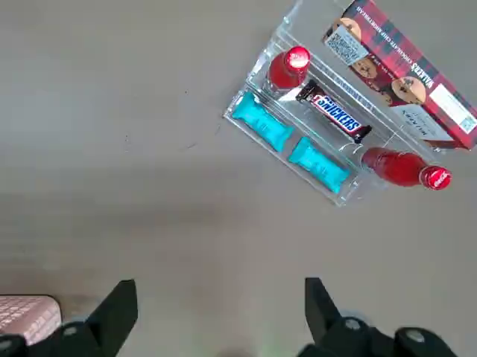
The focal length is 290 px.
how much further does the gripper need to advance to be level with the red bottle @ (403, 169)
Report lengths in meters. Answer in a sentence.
Counting only the direction the gripper points, the red bottle @ (403, 169) is ahead of the jaw tips by 0.257 meters.

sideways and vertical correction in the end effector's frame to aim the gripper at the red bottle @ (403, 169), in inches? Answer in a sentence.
The alignment correction needed for the red bottle @ (403, 169) in the gripper's frame is 9.4 inches to the right and 1.6 inches up.

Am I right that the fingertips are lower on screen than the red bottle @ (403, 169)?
Yes.

